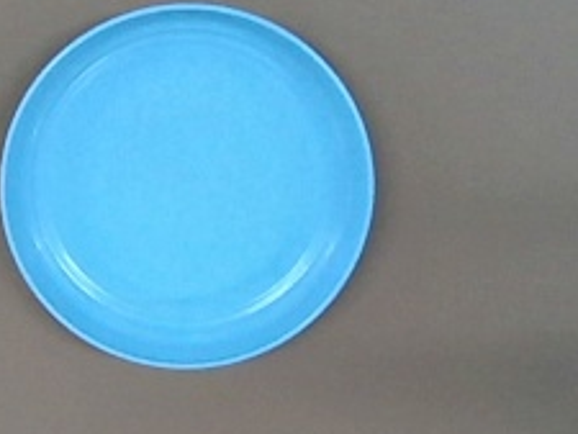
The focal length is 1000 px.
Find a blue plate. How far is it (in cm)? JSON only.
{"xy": [186, 168], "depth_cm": 54.2}
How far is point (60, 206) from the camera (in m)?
0.547
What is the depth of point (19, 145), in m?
0.529
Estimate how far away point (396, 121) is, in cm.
54.1
